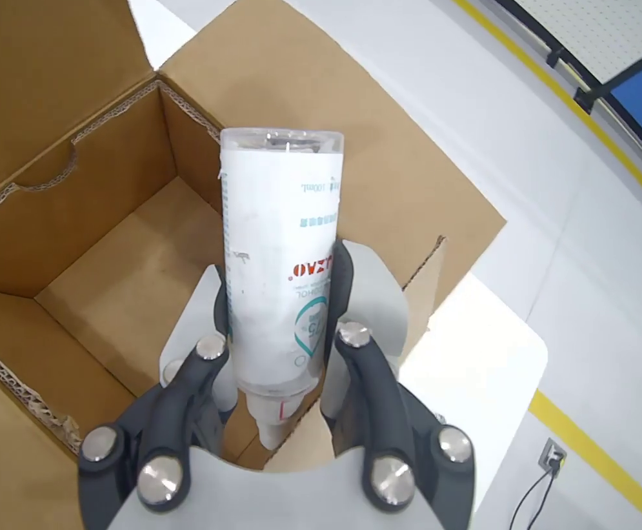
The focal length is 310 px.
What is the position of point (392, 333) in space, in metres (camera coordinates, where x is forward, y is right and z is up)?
(0.097, 0.021, -0.022)

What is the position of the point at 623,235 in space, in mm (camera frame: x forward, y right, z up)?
(1669, 1597, 148)

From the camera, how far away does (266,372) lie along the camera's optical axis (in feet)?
0.364

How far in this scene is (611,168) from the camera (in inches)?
69.33

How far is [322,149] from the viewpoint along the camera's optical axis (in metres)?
0.093

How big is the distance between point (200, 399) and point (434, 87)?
1739 millimetres

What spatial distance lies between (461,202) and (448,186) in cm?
1.7

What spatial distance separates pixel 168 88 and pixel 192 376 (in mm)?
259

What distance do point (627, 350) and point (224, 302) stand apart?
2043mm

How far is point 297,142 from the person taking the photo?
90 millimetres

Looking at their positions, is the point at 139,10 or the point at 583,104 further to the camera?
the point at 583,104

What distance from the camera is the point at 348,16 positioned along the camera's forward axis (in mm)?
1408

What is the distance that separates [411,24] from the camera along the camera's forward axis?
5.013 ft

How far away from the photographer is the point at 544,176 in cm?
156.8

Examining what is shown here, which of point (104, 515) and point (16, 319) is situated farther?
point (16, 319)

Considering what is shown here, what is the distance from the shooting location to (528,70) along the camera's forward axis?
5.660 feet

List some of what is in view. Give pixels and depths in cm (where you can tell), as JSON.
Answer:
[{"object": "open brown cardboard box", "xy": [18, 247]}, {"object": "white counter", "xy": [481, 325], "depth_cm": 47.4}, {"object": "white labelled plastic bottle", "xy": [276, 202], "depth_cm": 9.3}]

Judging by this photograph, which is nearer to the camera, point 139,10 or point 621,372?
point 139,10
